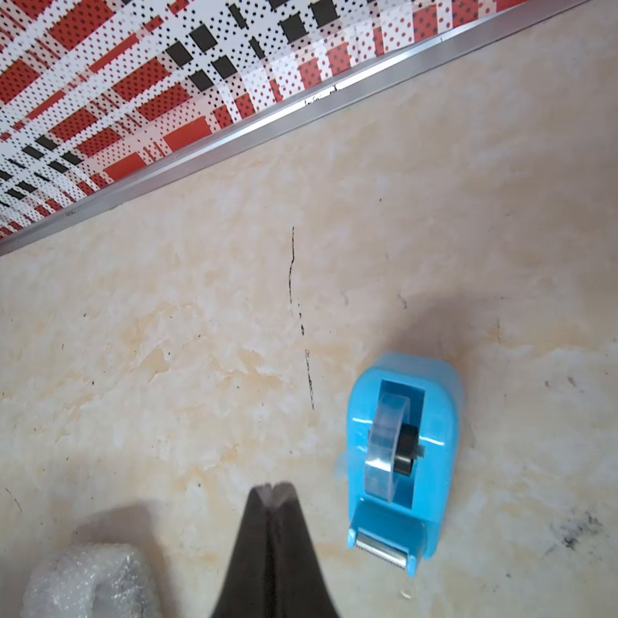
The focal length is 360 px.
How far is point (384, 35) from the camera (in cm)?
31.7
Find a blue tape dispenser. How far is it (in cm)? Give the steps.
Position in the image: (405, 410)
Endpoints: (347, 454), (452, 473)
Span in pixels = sqrt((452 - 347)**2 + (473 - 454)**2) = 107 px
Physical span ~ 5.5 cm
Distance from the camera = focal length * physical span / span in pixels = 360 * 5.5 / 107 = 18.5 cm
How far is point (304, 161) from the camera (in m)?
0.332
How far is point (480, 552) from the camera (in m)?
0.196
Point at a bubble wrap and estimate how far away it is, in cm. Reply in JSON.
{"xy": [90, 596], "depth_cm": 26.4}
